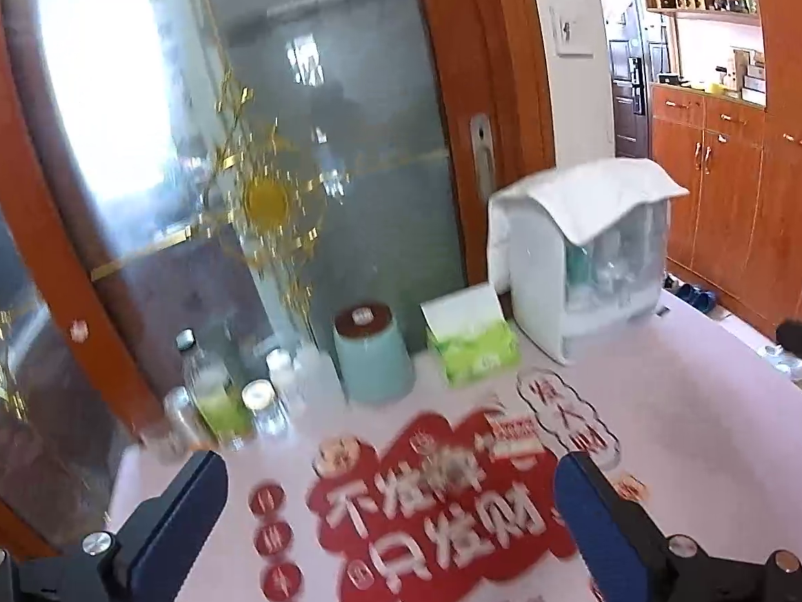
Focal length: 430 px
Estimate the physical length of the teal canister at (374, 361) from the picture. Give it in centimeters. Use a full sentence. The estimated length of the teal canister at (374, 361) is 15.6 cm.
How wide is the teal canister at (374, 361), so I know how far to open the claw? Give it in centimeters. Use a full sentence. The span of the teal canister at (374, 361) from edge to edge is 10.3 cm.
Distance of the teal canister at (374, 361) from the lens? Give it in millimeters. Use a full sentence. The teal canister at (374, 361) is at a depth of 616 mm.
